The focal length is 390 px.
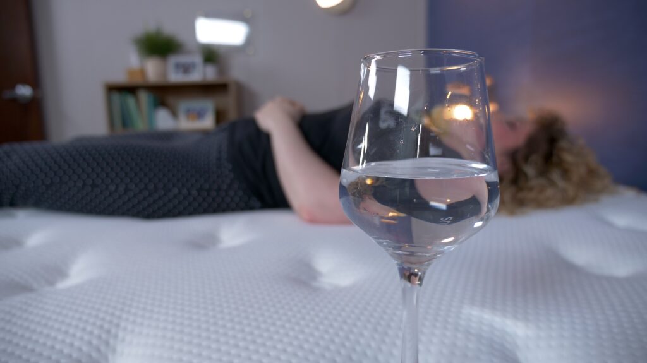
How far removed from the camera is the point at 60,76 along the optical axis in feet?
9.47

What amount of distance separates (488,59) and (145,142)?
154cm

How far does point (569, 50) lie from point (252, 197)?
1151mm

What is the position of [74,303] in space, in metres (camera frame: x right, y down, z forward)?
(-0.30, 0.15, 0.47)

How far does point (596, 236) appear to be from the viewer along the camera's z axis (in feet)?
2.37

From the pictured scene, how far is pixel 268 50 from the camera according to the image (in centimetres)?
292

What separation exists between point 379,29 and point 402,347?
2792 millimetres

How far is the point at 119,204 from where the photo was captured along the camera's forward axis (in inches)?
42.2

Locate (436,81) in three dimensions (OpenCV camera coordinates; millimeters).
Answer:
(88, -77, 303)

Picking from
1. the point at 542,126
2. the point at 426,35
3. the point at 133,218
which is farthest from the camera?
the point at 426,35

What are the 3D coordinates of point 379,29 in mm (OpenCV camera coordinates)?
(401, -1086, 2795)

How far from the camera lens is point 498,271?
0.58 m

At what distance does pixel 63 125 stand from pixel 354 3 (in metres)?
2.33

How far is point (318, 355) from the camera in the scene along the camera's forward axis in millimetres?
375

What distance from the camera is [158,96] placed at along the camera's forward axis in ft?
9.30

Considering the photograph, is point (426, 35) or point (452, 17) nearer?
point (452, 17)

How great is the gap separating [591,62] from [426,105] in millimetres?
1222

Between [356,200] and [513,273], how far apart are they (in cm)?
38

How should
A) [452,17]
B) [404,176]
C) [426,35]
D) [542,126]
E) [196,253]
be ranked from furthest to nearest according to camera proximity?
[426,35]
[452,17]
[542,126]
[196,253]
[404,176]

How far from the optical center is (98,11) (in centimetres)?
285

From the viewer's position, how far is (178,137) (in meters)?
1.63

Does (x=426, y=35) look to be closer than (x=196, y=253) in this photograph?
No

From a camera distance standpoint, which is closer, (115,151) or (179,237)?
(179,237)
